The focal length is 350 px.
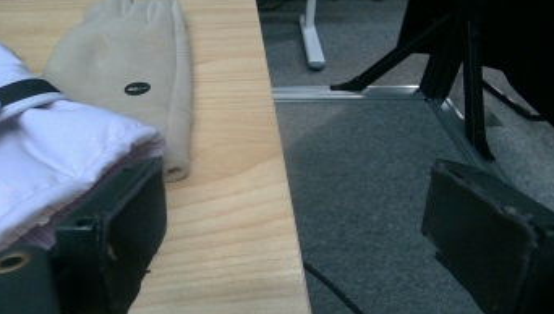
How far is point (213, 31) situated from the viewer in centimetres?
29.5

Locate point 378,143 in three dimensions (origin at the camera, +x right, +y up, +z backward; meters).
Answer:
(0.317, 0.043, -1.125)

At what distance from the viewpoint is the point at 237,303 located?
0.404 feet

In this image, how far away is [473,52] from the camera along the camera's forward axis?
107.2 cm

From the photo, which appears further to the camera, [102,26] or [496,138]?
[496,138]

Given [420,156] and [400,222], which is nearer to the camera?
[400,222]

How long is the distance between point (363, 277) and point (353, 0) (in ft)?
5.753

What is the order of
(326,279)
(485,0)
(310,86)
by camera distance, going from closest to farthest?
(326,279)
(485,0)
(310,86)

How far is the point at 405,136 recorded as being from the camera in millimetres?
1154

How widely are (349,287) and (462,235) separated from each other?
2.420 ft

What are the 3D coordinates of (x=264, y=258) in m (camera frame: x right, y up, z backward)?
(-0.005, -0.040, -0.138)

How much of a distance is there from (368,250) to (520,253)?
0.813 meters

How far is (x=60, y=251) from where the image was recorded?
6.0 centimetres

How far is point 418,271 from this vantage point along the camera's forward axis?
2.621 feet

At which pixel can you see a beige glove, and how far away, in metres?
(123, 59), 0.225 metres

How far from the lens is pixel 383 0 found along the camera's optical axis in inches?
81.84

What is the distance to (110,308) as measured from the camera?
64 millimetres

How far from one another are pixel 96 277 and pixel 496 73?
1717mm
